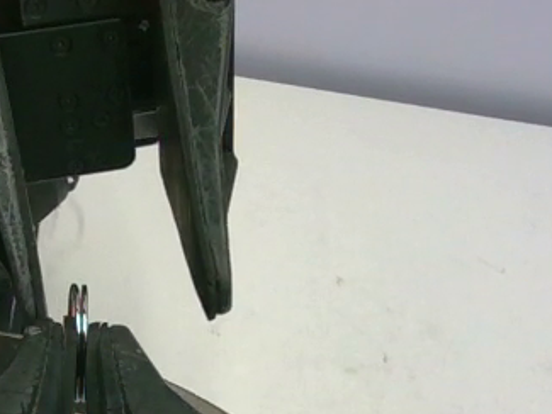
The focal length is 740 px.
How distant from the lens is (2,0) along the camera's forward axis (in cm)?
19.4

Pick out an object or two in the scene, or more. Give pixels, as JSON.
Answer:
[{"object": "small split ring", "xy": [77, 302]}]

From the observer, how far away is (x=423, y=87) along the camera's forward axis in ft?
2.654

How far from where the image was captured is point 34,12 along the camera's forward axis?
19.8cm

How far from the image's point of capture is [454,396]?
23.06 inches

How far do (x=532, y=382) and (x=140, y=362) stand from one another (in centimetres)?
55.8

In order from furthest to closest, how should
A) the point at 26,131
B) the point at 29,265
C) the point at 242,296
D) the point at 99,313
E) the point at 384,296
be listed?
the point at 384,296, the point at 242,296, the point at 99,313, the point at 26,131, the point at 29,265

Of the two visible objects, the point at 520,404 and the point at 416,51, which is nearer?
the point at 520,404

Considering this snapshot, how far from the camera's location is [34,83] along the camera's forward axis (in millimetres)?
208

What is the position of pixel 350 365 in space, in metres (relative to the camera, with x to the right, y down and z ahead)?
(0.052, 0.118, 0.569)

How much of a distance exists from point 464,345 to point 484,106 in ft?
1.022

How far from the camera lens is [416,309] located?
0.628 metres

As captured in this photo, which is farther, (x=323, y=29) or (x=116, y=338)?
(x=323, y=29)

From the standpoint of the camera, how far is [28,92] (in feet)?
0.682

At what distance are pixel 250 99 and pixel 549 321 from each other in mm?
318

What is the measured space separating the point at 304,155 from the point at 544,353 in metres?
0.253

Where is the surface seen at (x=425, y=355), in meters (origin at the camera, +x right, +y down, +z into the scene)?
(0.110, 0.114, 0.601)

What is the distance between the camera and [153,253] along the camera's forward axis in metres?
0.570
